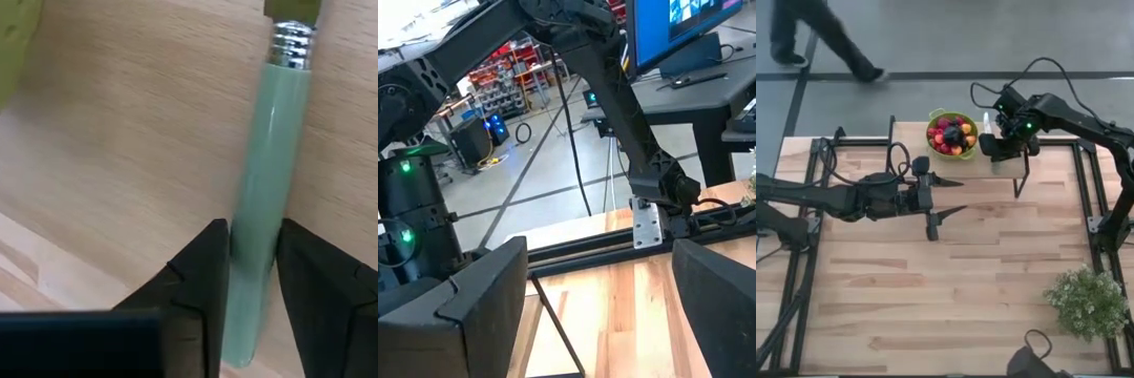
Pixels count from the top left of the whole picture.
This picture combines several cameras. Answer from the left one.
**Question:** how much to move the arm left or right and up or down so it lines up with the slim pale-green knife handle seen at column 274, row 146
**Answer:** right 0.1 cm; up 3.2 cm

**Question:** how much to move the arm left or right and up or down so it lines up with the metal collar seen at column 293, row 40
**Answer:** right 0.5 cm; up 5.6 cm

